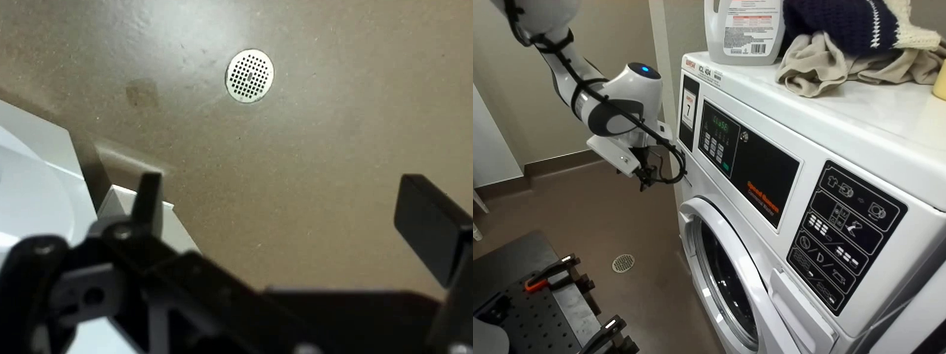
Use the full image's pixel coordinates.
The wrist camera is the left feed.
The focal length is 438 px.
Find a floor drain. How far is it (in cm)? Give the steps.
Pixel: (249, 75)
Endpoints: (237, 100), (261, 51)
Size in the image = sqrt((261 - 237)^2 + (100 - 51)^2) = 55 px
True size: about 13.7 cm
Depth = focal length * true size / size in the image = 438 * 13.7 / 55 = 109.1 cm
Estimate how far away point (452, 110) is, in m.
1.402
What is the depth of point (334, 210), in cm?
135.3
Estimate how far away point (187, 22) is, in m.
1.011
